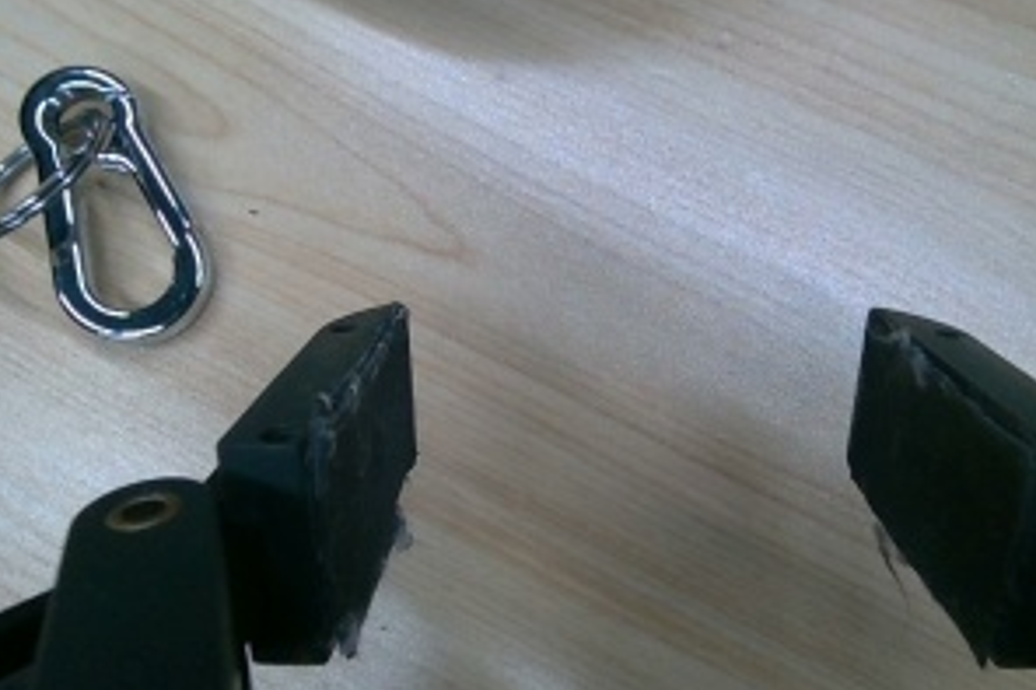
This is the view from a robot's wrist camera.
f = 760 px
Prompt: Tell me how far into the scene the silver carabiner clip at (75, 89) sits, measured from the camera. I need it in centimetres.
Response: ~12.6 centimetres

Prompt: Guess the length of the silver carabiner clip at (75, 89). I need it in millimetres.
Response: ~47 millimetres

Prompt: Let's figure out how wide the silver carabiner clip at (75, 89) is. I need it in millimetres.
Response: ~21 millimetres

